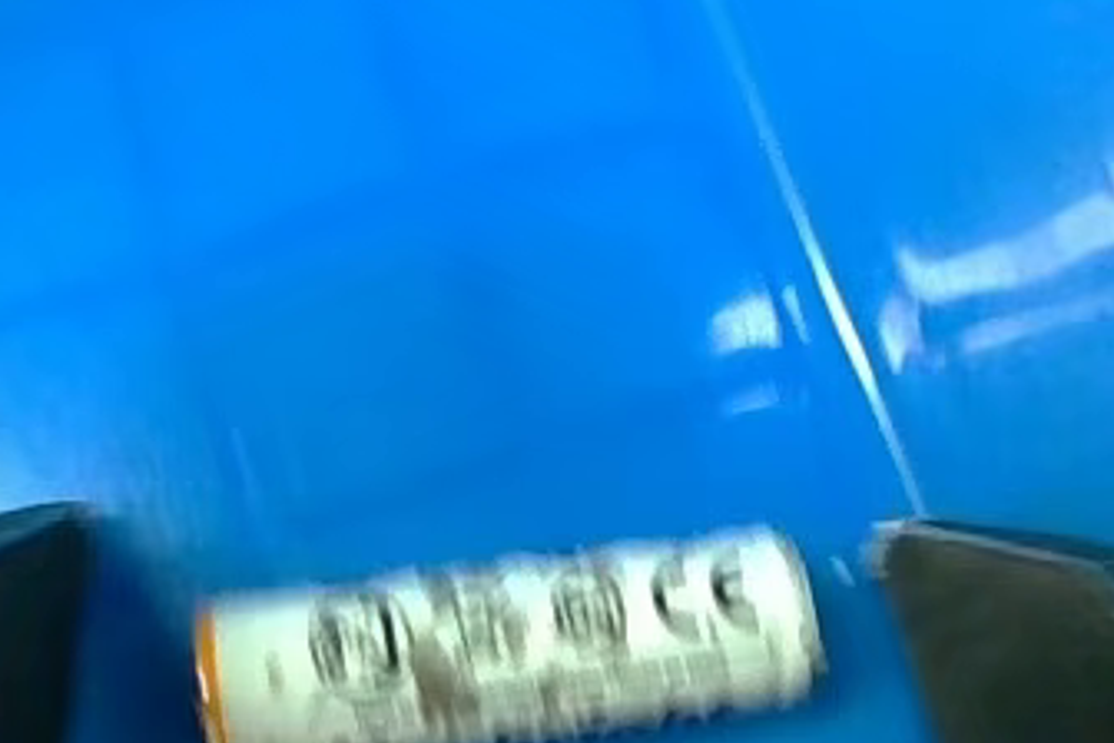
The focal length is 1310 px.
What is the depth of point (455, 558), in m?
0.109
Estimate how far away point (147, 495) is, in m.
0.112
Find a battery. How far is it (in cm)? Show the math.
Pixel: (512, 651)
Edges: (199, 697), (813, 614)
Size in pixels = sqrt((813 - 199)^2 + (697 - 614)^2) = 620 px
Physical size: about 4.7 cm
Depth = focal length * physical size / size in pixels = 1310 * 4.7 / 620 = 9.9 cm
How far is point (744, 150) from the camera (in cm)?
11.6
